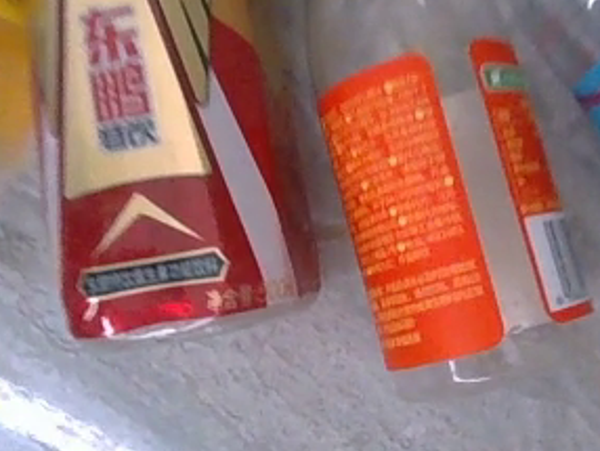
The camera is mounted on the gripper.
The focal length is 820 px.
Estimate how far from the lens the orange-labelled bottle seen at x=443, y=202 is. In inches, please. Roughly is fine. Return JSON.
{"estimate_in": 8}
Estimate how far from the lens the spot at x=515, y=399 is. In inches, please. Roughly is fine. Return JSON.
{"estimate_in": 10}
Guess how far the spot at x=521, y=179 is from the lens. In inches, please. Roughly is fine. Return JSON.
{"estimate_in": 8}
